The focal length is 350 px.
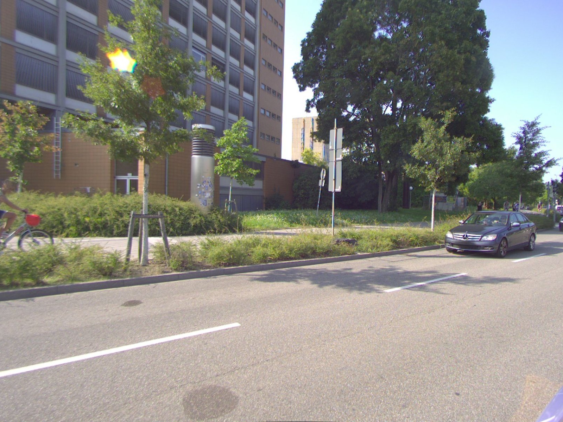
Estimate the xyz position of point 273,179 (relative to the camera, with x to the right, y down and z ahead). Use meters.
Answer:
(-0.64, -2.75, 31.55)

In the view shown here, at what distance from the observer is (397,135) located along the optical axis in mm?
21993

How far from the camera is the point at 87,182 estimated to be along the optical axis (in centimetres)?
2178

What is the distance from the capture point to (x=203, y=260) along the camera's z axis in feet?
29.0

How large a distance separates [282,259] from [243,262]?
4.03 feet

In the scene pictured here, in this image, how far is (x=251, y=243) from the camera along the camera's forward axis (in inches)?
370

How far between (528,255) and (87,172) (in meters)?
22.6

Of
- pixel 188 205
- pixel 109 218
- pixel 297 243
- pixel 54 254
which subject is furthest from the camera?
pixel 188 205

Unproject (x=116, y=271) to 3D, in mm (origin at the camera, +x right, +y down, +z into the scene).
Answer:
(-3262, 1149, 7113)

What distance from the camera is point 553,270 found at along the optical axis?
7.96 meters

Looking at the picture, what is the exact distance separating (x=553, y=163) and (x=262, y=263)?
22014 millimetres

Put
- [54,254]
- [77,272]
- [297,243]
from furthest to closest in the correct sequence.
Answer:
[297,243], [54,254], [77,272]

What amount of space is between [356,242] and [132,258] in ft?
21.1

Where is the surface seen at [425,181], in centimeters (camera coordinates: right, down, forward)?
(609, -120, 1451)

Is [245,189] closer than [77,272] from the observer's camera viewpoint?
No

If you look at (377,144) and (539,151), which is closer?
(539,151)

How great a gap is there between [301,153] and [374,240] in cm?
5625

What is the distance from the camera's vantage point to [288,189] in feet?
111

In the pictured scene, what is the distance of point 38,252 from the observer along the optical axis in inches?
283

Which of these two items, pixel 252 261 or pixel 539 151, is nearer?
pixel 252 261

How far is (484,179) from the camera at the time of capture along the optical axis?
54.3 meters

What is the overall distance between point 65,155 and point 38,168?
2.59 m

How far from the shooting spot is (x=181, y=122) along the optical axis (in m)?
7.86
